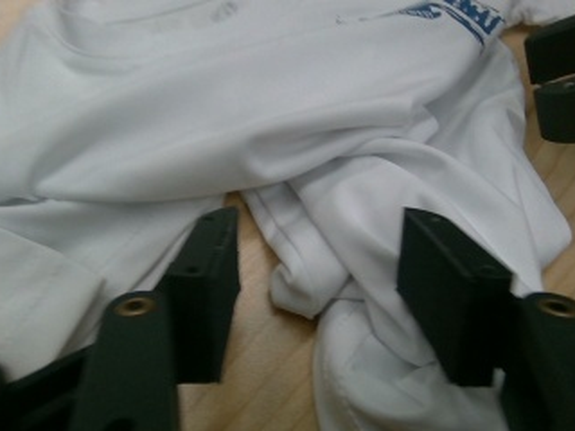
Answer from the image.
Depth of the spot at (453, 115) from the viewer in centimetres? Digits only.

17.3

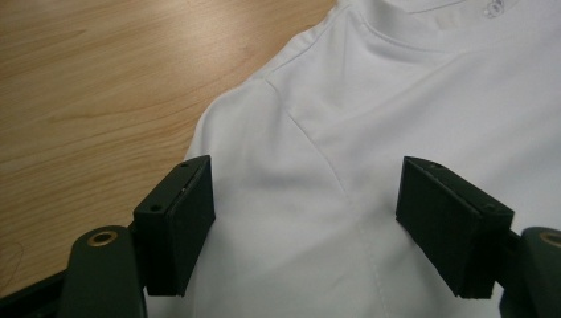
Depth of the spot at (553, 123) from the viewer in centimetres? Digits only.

12.5

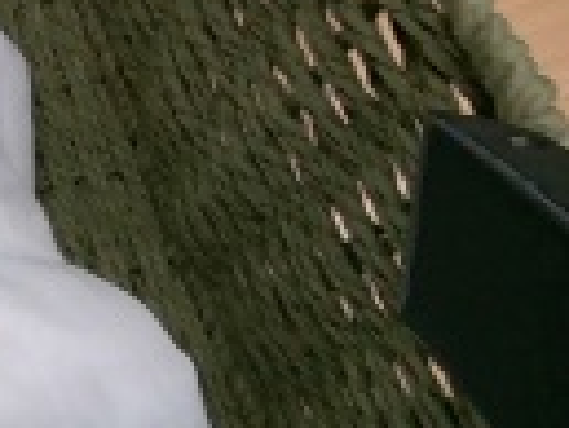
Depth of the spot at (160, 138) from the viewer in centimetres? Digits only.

22.4

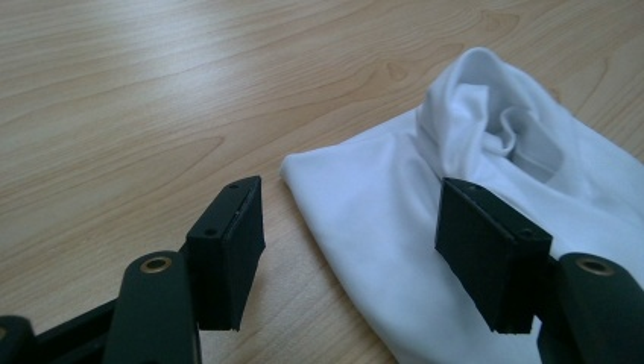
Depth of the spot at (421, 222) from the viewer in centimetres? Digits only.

10.5

